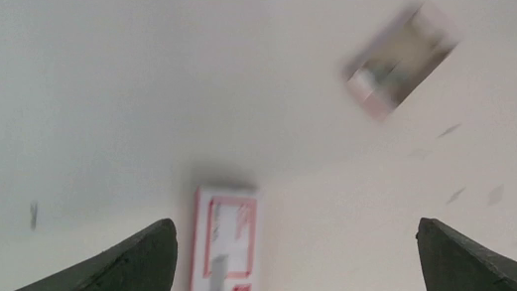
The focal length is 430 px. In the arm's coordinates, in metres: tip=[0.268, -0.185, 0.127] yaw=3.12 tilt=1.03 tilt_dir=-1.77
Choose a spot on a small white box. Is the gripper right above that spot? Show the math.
Small white box: pixel (227, 210)
Going straight down, the gripper lands at: (249, 230)
Gap right in the image ≈ -0.013 m
Gap up in the image ≈ 0.012 m
Image right, in the arm's axes = (cos(yaw), sin(yaw)) = (cos(3.12), sin(3.12)) = (-1.000, 0.022)
Image up, in the arm's axes = (-sin(yaw), cos(yaw)) = (-0.022, -1.000)
Move = gap right · image right + gap up · image up = -0.013 · (-1.000, 0.022) + 0.012 · (-0.022, -1.000) = (0.013, -0.012) m
Target = tip + move = (0.268, -0.185) + (0.013, -0.012) = (0.281, -0.197) m
Length of the move = √(0.013² + (-0.012)²) = 0.018 m
Lined up (within 0.02 m)? 0.018 < 0.02, so yes
